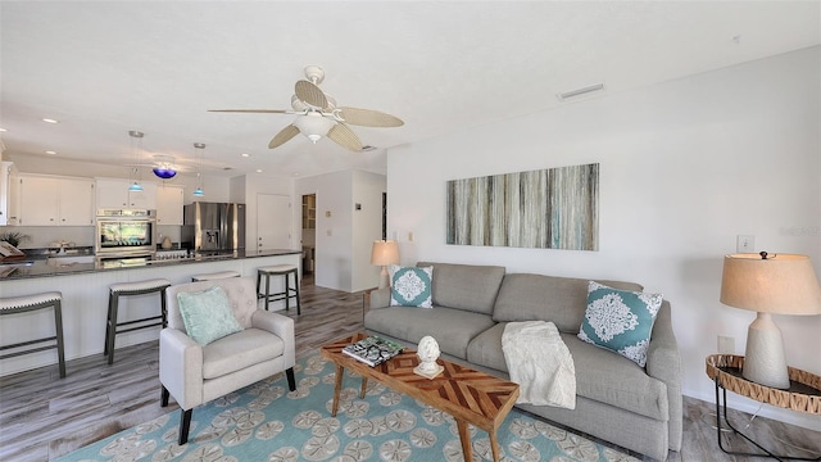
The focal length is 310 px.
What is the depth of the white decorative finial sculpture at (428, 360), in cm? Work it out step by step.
Edge pixels: (428, 335), (428, 379)
Real span ≈ 25.9 cm
Apparent span = 379 − 335 = 44 px
Distance = focal length × real span / apparent span = 310 × 25.9 / 44 = 182.5 cm
